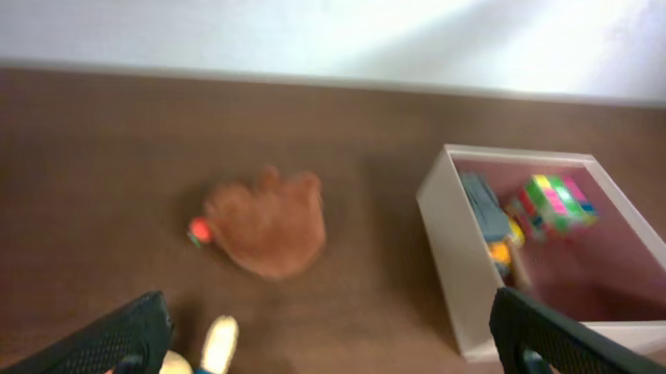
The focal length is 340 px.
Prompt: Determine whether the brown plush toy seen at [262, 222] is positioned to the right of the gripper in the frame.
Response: no

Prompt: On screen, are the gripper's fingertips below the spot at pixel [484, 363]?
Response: no

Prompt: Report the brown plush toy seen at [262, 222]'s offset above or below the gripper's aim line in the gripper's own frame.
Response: down by 0.086 metres

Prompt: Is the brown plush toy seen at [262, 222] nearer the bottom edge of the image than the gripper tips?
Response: no

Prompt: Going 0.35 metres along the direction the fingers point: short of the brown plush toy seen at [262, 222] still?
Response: no

